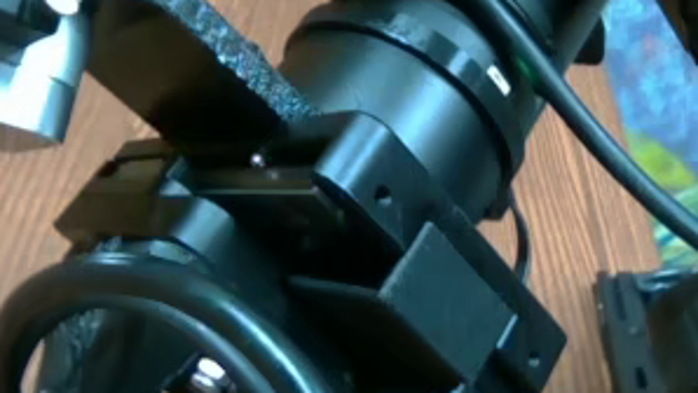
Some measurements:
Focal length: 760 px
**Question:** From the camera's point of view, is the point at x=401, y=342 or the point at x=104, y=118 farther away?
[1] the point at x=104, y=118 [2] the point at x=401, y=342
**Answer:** 1

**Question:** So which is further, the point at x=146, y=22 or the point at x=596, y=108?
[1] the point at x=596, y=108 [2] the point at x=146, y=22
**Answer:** 1

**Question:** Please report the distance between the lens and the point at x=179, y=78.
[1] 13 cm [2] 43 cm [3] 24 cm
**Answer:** 1

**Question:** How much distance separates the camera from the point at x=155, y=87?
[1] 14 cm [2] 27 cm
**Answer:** 1

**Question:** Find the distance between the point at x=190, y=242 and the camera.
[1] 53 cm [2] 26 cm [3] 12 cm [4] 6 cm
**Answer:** 3

